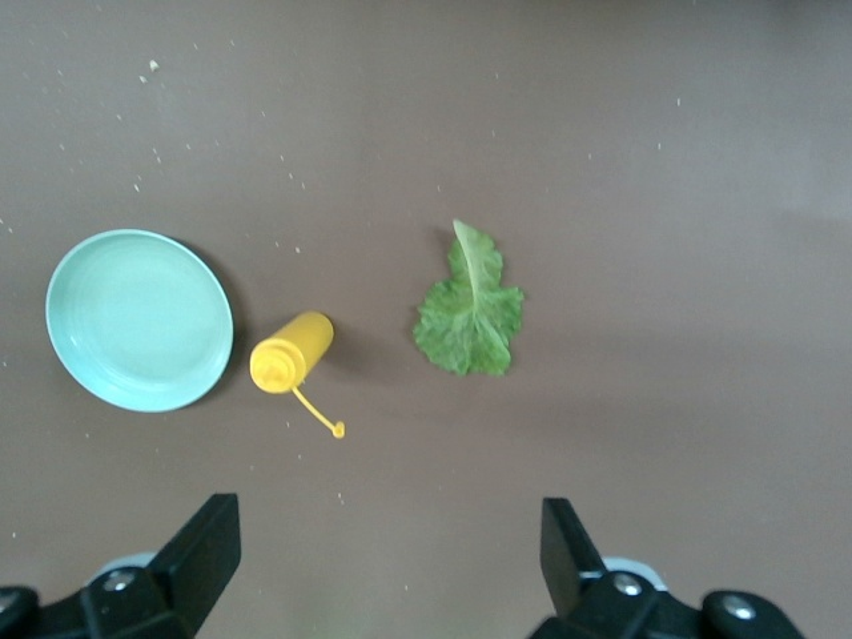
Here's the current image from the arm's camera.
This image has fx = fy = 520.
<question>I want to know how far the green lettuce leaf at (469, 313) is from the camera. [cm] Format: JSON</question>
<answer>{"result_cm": 54.7}</answer>
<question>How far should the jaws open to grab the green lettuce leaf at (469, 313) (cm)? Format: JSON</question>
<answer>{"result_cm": 10.7}</answer>
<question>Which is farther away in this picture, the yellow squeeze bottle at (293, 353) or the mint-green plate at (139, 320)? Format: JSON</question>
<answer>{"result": "mint-green plate"}</answer>
